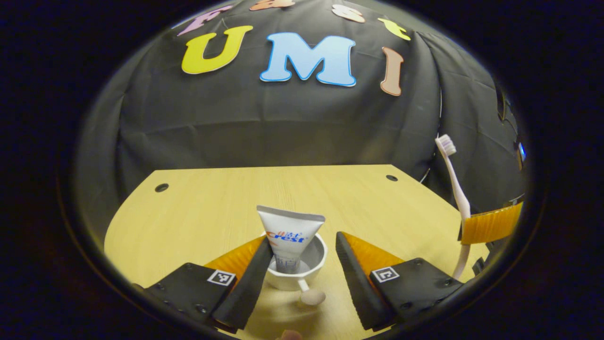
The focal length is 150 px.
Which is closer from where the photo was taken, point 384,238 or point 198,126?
point 384,238

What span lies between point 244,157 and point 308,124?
0.914 feet

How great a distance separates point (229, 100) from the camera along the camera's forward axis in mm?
414

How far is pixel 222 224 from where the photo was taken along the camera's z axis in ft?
0.908

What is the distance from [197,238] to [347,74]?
2.326 ft

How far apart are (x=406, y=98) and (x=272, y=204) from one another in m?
0.704

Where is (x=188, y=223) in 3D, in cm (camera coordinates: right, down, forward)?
(-25.4, 12.3, 25.4)

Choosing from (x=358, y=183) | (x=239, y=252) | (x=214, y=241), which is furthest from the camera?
(x=358, y=183)

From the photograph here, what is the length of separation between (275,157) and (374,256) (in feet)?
1.735

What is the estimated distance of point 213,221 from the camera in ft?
0.914

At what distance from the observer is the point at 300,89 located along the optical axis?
439 millimetres

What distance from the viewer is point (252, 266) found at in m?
0.084

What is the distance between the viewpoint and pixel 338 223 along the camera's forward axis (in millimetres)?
322

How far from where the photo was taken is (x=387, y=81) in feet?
1.494

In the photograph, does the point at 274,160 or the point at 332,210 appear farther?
the point at 274,160

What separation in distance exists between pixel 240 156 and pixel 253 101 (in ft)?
0.785

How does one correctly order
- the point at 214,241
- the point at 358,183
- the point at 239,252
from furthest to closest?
the point at 358,183, the point at 214,241, the point at 239,252

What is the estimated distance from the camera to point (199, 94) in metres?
0.371

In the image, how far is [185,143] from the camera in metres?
0.464

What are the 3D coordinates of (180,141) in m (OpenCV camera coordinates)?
(-0.490, -0.152, 0.455)

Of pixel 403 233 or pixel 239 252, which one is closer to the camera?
pixel 239 252

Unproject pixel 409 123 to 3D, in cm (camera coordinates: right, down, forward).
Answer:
(46.5, -25.2, 49.6)

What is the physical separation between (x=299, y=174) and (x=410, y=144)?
0.516m
